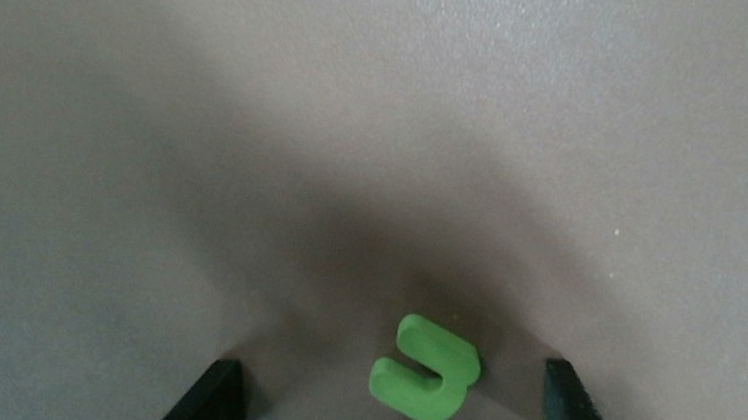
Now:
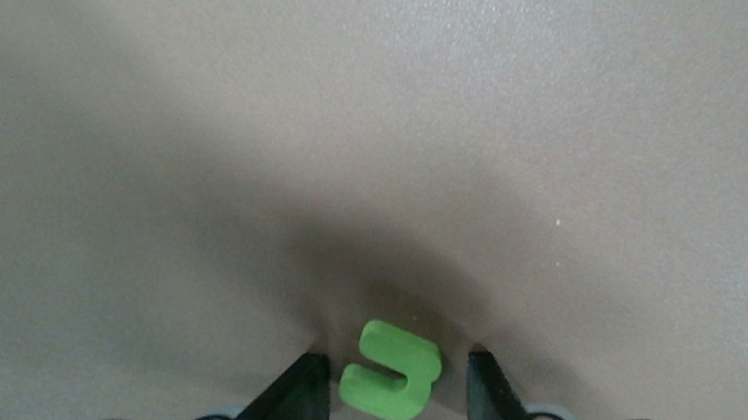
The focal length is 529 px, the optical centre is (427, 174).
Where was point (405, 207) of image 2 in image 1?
[460, 199]
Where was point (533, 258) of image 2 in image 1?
[586, 267]
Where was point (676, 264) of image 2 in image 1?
[734, 288]
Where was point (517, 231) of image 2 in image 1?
[573, 237]
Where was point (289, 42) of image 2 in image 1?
[358, 13]
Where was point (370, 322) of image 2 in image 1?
[409, 316]
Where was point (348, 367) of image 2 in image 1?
[380, 361]
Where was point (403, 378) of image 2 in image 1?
[438, 378]
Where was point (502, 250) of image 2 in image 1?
[555, 255]
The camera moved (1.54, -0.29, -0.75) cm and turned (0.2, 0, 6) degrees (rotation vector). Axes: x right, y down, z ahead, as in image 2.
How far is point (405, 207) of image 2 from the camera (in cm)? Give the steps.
Same point in image 1: (460, 199)
Lens distortion: small
With the camera's turn undone = (460, 199) rotated by (-0.2, 0, -6) degrees = (463, 197)
Parallax in x = 463 - 405 = 58 px
Pixels from centre = 463 - 427 = 36 px
Depth = (focal length * move right - pixels from centre * move ahead) / parallax = (529 * 1.54 - 36 * (-0.75)) / 58 = (814.66 - (-27)) / 58 = 841.66 / 58 = 14.5 cm
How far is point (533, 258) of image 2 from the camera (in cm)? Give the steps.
Same point in image 1: (586, 267)
Lens distortion: small
With the camera's turn undone = (586, 267) rotated by (-0.2, 0, -6) degrees = (595, 252)
Parallax in x = 595 - 533 = 62 px
Pixels from centre = 595 - 427 = 168 px
Depth = (focal length * move right - pixels from centre * move ahead) / parallax = (529 * 1.54 - 168 * (-0.75)) / 62 = (814.66 - (-126)) / 62 = 940.66 / 62 = 15.2 cm
